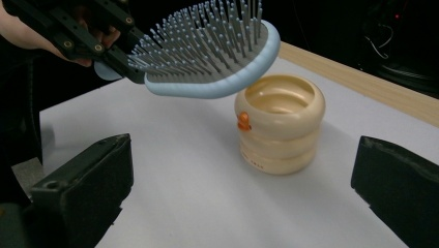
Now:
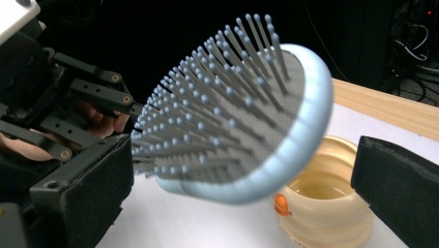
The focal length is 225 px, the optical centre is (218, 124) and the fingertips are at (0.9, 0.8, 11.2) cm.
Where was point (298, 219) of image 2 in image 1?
[256, 133]
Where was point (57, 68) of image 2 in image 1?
out of view
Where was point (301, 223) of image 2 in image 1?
[257, 138]
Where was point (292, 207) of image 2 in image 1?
[252, 120]
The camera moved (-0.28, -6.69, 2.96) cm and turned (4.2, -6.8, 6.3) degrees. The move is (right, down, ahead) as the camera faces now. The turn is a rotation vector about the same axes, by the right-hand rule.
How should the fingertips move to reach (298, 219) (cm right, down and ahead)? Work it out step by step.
In image 1: (256, 133)
Lens distortion: small
Corrected for the turn = (256, 133) rotated by (-4.2, 6.8, -6.3) degrees = (286, 144)
Disparity in y = 144 - 219 = -75 px
Pixels from centre = 144 - 124 = 20 px
Depth = (focal length × move down - pixels from centre × move ahead) / disparity = (225 × (-6.69) - 20 × 2.96) / (-75) = (-1505.25 - 59.2) / (-75) = -1564.45 / (-75) = 20.9 cm
Right of the camera = (x - centre x) × depth / focal length = (298 - 218) × 20.9 / 225 = 7.4 cm
Down from the camera = (y - centre y) × depth / focal length = (219 - 124) × 20.9 / 225 = 8.8 cm
From the fingertips = (right, down, depth) - fingertips = (7.4, 8.8, 20.9) - (0.9, 0.8, 11.2) = (6.5, 8.0, 9.7) cm
If I closed now, would that point be between the fingertips? no
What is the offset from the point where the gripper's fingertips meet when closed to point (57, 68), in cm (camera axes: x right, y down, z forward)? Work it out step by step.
In image 1: out of view, so can't triangulate
Estimated depth ≈ 17.3 cm
Right of the camera ≈ -12.5 cm
Down from the camera ≈ -4.4 cm
From the fingertips = (right, down, depth) - fingertips = (-12.5, -4.4, 17.3) - (0.9, 0.8, 11.2) = (-13.4, -5.2, 6.1) cm
If I closed now, would that point be between the fingertips? no
